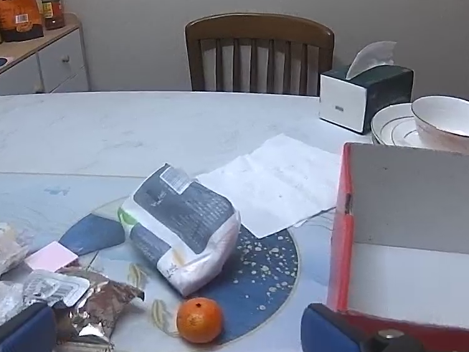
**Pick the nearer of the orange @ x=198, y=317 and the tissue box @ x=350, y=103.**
orange

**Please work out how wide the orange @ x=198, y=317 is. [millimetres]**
36

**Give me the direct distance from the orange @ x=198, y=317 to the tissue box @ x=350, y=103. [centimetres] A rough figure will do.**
43

